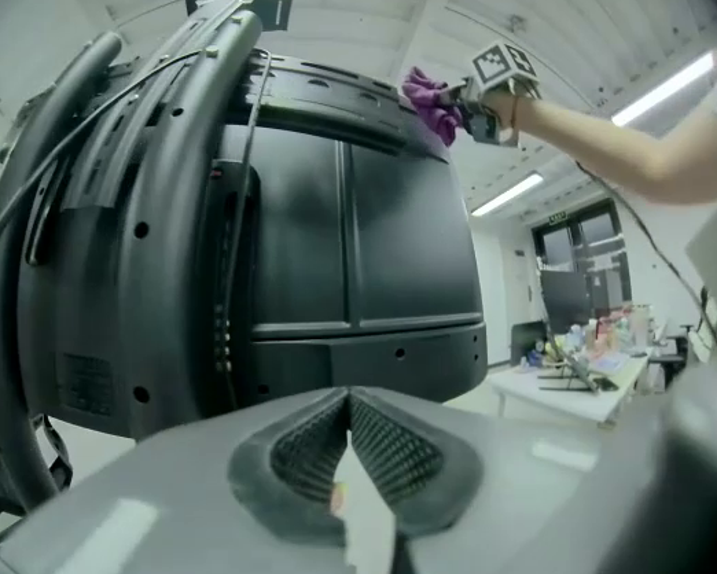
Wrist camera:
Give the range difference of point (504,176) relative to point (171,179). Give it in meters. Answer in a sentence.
The depth of point (504,176) exceeds that of point (171,179) by 2.389 meters.
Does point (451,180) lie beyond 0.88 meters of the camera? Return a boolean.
false
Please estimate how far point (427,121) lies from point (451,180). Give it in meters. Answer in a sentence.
The distance of point (427,121) from point (451,180) is about 0.129 meters.
